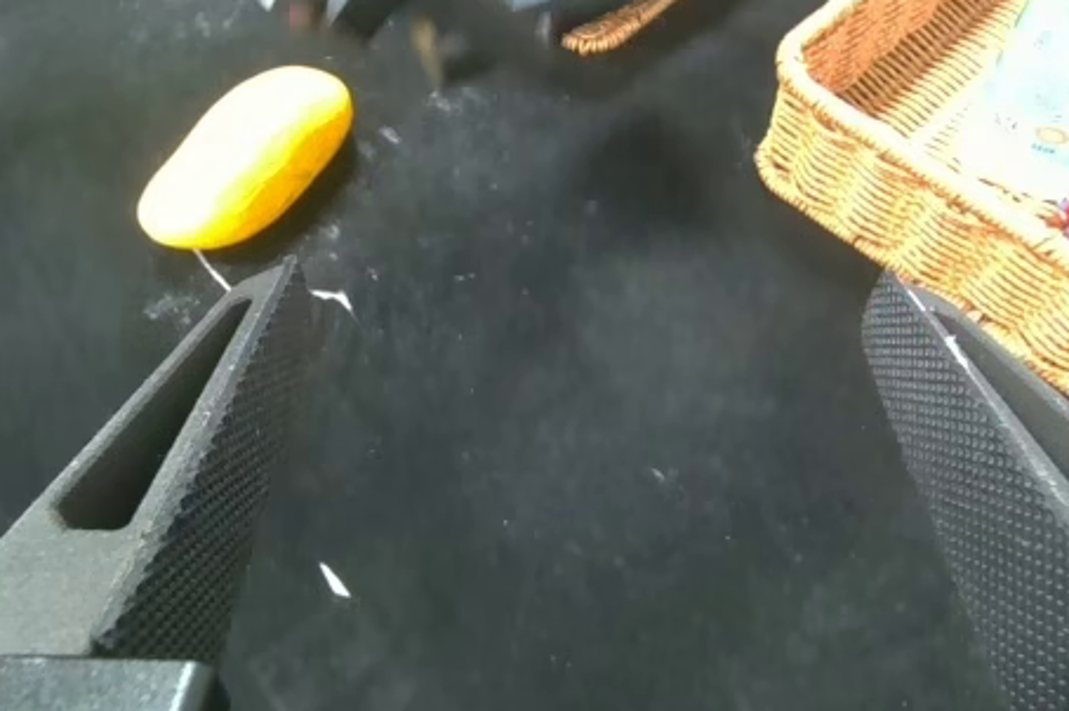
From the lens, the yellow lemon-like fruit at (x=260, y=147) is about 0.369 m away.
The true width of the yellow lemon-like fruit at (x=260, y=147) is 0.060 m.
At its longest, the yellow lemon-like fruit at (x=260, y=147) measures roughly 0.117 m.
